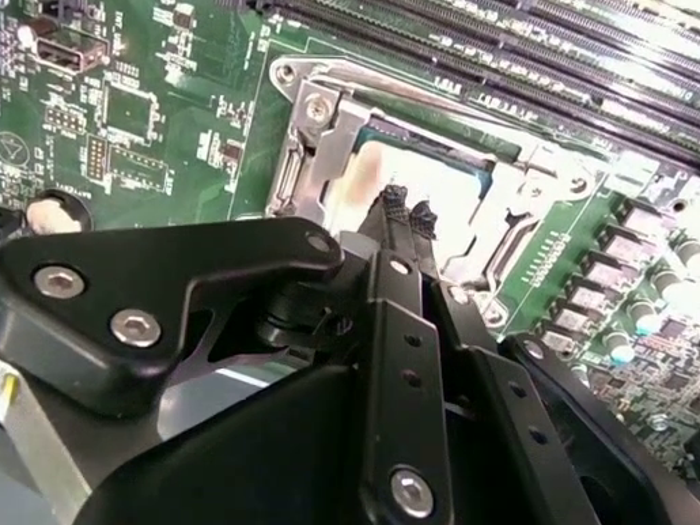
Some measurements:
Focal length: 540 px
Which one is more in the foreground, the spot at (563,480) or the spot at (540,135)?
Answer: the spot at (563,480)
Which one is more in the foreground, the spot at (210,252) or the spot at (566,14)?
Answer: the spot at (210,252)
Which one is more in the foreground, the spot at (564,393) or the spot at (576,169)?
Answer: the spot at (564,393)
